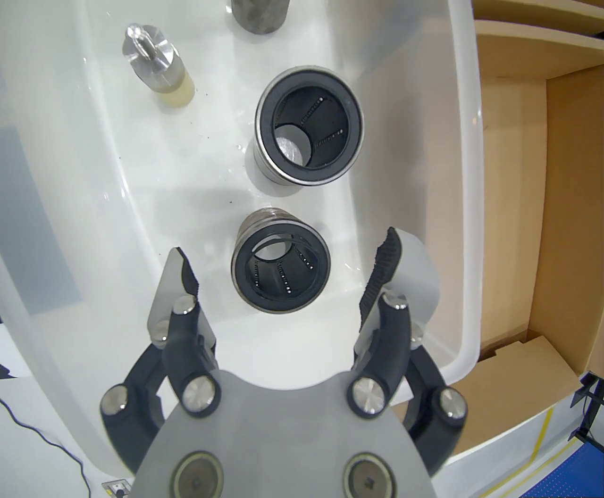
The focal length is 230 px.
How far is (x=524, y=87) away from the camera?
0.612 feet

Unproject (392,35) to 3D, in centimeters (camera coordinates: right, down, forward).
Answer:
(4.9, -10.1, 10.4)

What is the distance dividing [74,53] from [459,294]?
271 mm

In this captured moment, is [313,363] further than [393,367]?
Yes

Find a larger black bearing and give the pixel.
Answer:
[309,129]

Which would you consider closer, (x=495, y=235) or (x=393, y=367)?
(x=393, y=367)

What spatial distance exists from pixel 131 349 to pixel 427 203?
0.239 meters

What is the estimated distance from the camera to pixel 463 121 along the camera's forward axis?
0.083 meters

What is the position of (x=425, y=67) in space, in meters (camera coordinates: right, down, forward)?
(0.057, -0.074, 0.091)

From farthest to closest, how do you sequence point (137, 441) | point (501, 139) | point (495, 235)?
point (495, 235) → point (501, 139) → point (137, 441)

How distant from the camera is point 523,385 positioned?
0.705 feet

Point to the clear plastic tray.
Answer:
(465, 188)

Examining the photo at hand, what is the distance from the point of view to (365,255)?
19.1 cm

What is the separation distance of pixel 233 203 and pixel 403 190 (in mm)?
118

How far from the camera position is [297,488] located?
0.142 ft

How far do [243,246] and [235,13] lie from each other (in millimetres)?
151

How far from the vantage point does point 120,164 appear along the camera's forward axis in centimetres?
15.4

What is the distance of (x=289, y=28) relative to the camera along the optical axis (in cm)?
15.2

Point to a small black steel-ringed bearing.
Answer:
[281,283]

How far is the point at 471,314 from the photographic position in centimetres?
10.7
